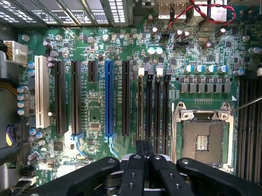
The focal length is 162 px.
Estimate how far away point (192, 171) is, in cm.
9.5
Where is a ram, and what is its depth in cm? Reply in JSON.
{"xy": [149, 110], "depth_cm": 19.7}
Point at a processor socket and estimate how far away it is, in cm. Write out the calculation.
Position in the image: (201, 139)
Edge pixels: (172, 137), (233, 137)
Span in the image = 233 - 172 = 61 px
Actual span ≈ 7.7 cm
Depth = focal length · actual span / span in the image = 162 · 7.7 / 61 = 20.4 cm
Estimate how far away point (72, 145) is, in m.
0.202
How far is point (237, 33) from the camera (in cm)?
19.2
